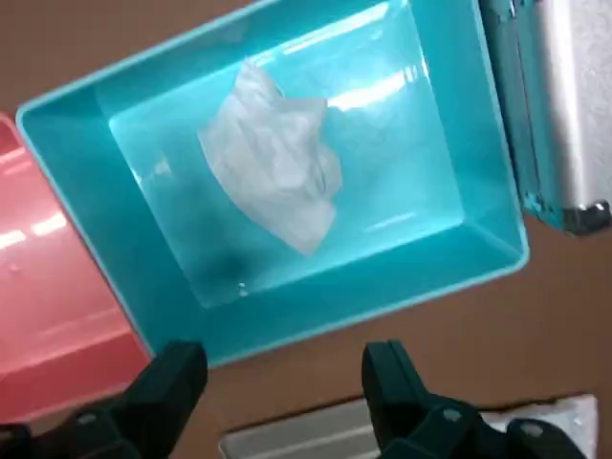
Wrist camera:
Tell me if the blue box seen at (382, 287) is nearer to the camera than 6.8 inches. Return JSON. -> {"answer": false}
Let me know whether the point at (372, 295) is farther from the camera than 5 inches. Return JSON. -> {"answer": true}
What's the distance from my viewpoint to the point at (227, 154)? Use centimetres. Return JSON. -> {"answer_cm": 34.1}
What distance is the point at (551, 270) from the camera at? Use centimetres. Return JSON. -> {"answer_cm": 39.1}
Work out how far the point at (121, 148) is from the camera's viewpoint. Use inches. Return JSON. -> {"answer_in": 14.1}
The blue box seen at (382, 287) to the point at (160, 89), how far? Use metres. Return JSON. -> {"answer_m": 0.267}
